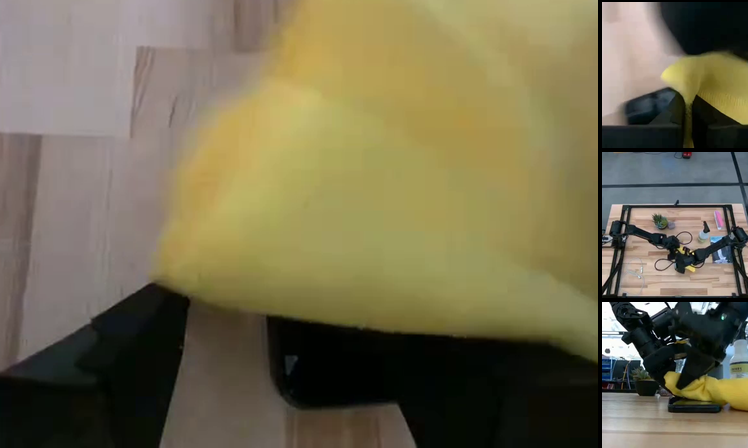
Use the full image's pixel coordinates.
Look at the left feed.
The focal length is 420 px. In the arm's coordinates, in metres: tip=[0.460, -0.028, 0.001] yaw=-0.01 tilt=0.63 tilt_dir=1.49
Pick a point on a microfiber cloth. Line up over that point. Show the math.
Microfiber cloth: pixel (407, 203)
Spot straight below the gripper: (281, 292)
Offset right in the picture: about 0.023 m
Offset up in the picture: about 0.014 m
Picture right, in the arm's axes = (cos(yaw), sin(yaw)) = (cos(-0.01), sin(-0.01)) = (1.000, -0.010)
Picture up, in the arm's axes = (-sin(yaw), cos(yaw)) = (0.010, 1.000)
Move = offset right * picture right + offset up * picture up = 0.023 * (1.000, -0.010) + 0.014 * (0.010, 1.000) = (0.023, 0.014) m
Target = tip + move = (0.460, -0.028) + (0.023, 0.014) = (0.483, -0.014) m
Length of the move = sqrt(0.023^2 + 0.014^2) = 0.027 m
Lined up before moving (within 0.02 m)? 0.027 >= 0.02, so no
